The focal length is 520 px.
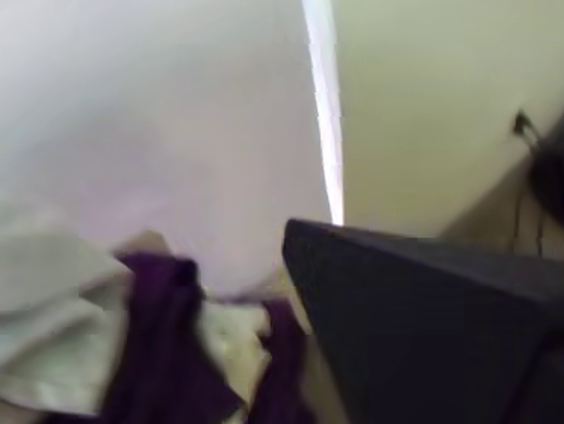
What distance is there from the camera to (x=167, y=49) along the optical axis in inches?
15.41

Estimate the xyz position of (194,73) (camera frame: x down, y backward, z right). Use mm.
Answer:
(-115, -418, -72)

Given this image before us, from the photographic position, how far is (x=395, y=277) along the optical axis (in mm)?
77

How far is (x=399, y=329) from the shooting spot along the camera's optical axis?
2.98 inches

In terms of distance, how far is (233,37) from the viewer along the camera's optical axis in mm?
416

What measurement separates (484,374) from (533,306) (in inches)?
0.48

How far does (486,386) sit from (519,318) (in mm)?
11

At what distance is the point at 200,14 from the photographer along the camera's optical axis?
38.8 centimetres

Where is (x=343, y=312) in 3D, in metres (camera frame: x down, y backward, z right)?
(0.018, -0.093, 0.012)

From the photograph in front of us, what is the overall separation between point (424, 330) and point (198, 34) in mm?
375

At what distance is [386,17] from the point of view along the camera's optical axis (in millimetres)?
462

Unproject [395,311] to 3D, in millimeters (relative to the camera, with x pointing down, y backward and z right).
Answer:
(15, -77, 18)

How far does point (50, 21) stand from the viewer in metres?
0.329

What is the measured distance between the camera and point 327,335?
0.100m

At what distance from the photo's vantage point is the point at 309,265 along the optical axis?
0.105m

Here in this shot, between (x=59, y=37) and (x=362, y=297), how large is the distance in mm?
339
